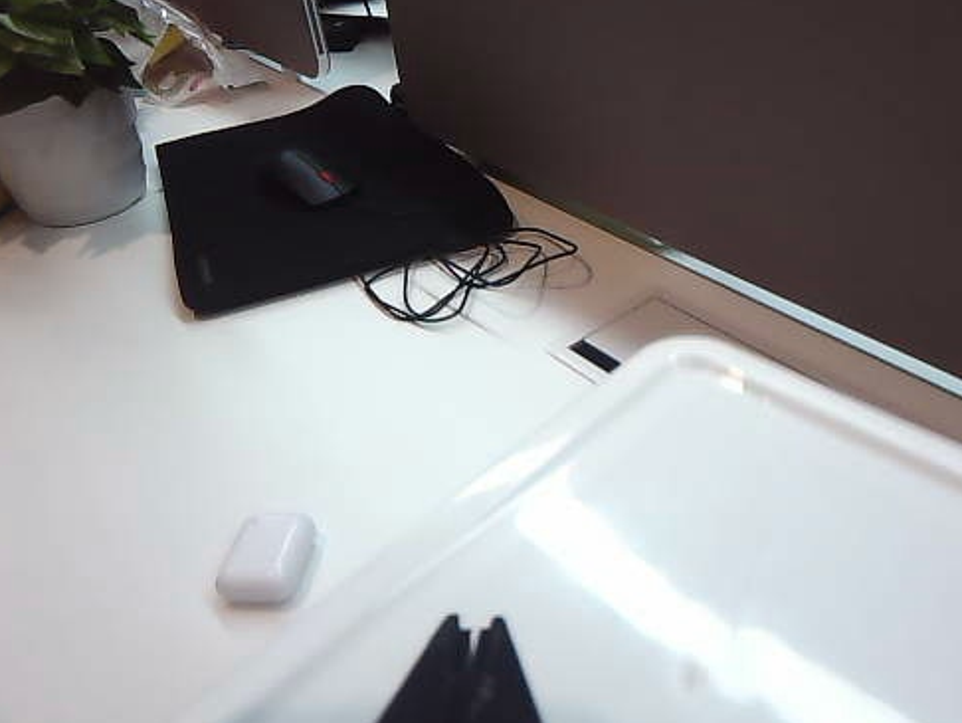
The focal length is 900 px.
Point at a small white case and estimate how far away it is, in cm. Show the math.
Pixel: (266, 563)
Edge pixels: (250, 602), (287, 513)
Apparent size = √((287 - 250)² + (602 - 513)²) = 96 px
Actual size ≈ 5.2 cm
Distance = focal length · actual size / apparent size = 900 · 5.2 / 96 = 48.8 cm
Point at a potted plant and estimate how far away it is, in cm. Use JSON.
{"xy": [16, 28], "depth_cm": 72.9}
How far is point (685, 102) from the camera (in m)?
0.65
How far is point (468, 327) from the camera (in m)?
0.70
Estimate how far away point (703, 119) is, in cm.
64.9
